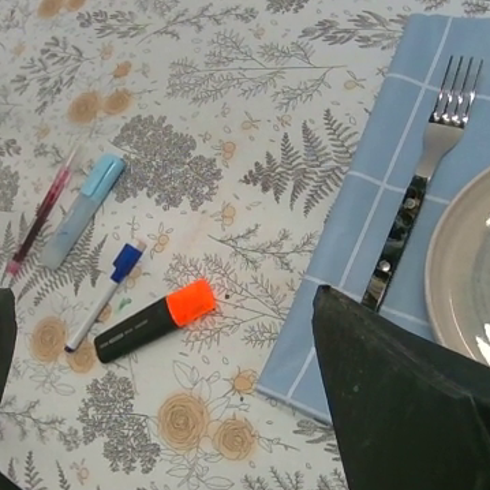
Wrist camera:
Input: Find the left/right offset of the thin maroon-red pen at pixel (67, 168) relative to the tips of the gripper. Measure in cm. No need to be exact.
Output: left by 10
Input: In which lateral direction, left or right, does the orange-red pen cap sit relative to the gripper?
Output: right
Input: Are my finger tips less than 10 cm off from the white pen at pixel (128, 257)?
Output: no
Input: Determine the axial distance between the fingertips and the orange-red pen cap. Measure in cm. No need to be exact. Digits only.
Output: 14
